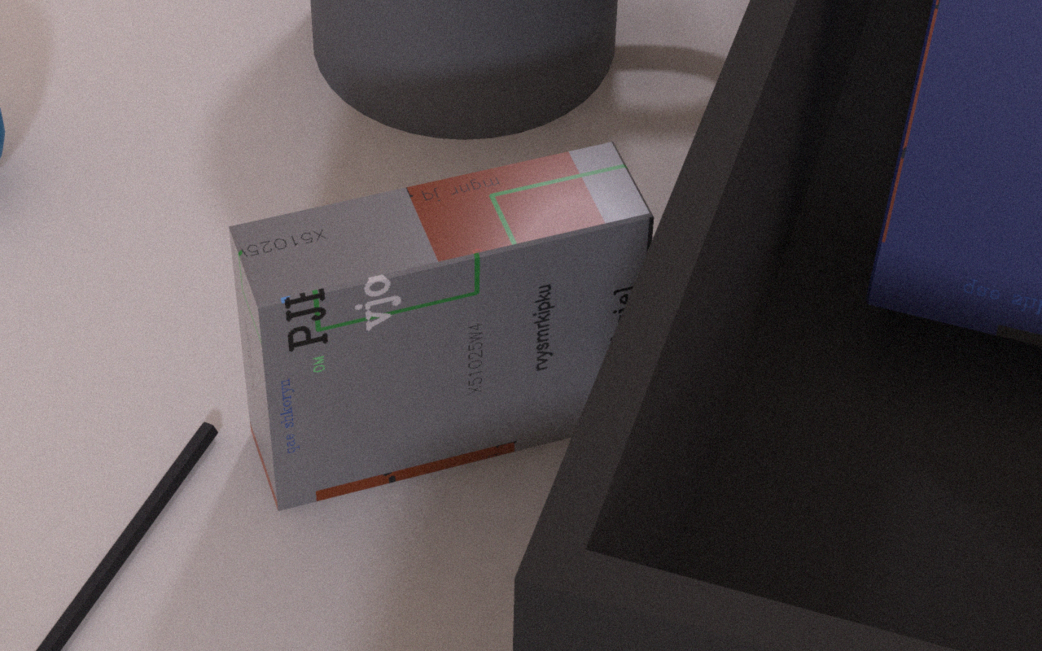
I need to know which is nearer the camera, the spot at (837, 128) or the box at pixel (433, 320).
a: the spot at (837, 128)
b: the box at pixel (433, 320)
b
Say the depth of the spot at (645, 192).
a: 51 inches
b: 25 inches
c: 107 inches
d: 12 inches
b
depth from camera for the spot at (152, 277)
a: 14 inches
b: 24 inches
b
